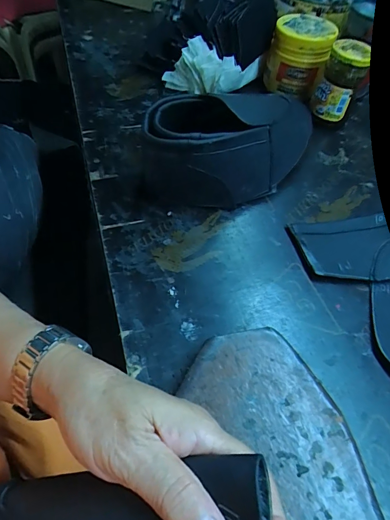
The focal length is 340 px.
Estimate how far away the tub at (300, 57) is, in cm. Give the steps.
Edges: (311, 14), (288, 95)
True size ≈ 12.8 cm
Size in the image = √((311 − 288)² + (95 − 14)²) = 84 px
Distance from the camera = focal length × true size / size in the image = 340 × 12.8 / 84 = 51.8 cm
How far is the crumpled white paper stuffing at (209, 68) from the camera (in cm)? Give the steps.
Edges: (181, 50), (257, 76)
True size ≈ 12.2 cm
Size in the image = √((257 − 181)² + (76 − 50)²) = 80 px
Distance from the camera = focal length × true size / size in the image = 340 × 12.2 / 80 = 51.9 cm
